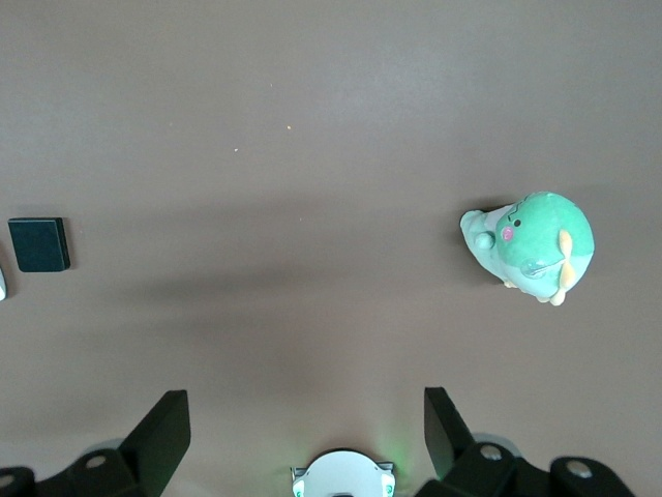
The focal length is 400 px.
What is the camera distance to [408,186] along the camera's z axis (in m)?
0.60

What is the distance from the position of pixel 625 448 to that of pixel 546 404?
0.18 meters

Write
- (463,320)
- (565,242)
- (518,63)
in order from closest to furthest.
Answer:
(565,242)
(518,63)
(463,320)

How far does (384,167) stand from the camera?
0.59m

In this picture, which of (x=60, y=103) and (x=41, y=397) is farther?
(x=41, y=397)

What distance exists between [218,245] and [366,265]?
0.23 meters

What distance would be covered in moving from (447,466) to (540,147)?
22.62 inches

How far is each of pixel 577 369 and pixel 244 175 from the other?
63.9 cm

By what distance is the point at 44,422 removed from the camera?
722mm

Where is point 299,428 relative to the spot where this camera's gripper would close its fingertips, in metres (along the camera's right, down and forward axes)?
(-0.050, 0.260, 0.554)

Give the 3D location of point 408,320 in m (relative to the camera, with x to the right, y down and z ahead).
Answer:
(0.122, 0.115, 0.658)

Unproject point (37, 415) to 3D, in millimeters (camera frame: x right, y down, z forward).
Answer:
(-535, 299, 717)

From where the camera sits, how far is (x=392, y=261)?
630mm

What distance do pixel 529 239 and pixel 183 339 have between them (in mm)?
547

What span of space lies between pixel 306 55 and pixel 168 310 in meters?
0.45

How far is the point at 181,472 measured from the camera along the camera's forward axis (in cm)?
74.8

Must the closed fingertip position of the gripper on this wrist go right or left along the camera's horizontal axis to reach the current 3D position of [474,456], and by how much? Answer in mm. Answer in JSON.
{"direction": "right", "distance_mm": 48}

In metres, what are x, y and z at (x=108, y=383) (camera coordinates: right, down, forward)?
(-0.396, 0.234, 0.697)

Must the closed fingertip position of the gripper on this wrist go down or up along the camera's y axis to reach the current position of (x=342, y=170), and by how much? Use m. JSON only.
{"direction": "up", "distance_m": 0.178}

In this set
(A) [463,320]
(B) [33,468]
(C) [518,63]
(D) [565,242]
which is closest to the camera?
(D) [565,242]

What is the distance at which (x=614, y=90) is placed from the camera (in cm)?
55.8

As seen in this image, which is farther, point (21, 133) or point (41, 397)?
point (41, 397)

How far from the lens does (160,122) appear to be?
57.7 cm

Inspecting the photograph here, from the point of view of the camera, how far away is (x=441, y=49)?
21.53 inches

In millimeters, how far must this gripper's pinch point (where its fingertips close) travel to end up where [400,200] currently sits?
474

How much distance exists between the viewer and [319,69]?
21.89 inches
